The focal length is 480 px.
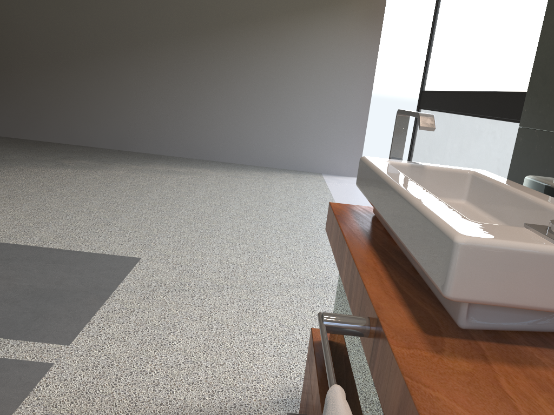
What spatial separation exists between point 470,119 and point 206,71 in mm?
3442

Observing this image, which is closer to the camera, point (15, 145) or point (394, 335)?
point (394, 335)

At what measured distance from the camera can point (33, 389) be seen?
1.52m

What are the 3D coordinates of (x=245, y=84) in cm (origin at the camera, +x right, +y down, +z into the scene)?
(-39, -149, 603)

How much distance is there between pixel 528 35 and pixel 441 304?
3131 millimetres

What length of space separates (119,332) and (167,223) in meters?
1.51

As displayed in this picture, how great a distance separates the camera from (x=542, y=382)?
57 cm

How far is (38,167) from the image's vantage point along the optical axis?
4.67 metres

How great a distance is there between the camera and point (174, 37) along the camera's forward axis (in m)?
5.90

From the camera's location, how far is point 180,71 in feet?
19.7

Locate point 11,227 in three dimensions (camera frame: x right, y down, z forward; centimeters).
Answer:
(-163, 15, 293)

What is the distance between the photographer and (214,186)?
473 cm

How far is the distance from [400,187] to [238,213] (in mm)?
3013

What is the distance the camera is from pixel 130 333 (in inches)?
75.1

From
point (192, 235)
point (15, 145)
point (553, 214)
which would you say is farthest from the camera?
point (15, 145)

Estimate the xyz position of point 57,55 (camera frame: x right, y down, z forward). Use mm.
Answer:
(-2735, -1827, 5965)

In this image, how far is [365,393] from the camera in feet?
2.96

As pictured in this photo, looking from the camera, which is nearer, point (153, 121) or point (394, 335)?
point (394, 335)

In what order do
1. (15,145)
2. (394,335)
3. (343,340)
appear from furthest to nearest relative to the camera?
1. (15,145)
2. (343,340)
3. (394,335)

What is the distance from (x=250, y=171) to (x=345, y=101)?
1503 millimetres

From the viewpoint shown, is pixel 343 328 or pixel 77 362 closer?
pixel 343 328

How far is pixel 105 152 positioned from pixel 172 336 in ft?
14.8

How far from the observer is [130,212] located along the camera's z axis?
11.6ft
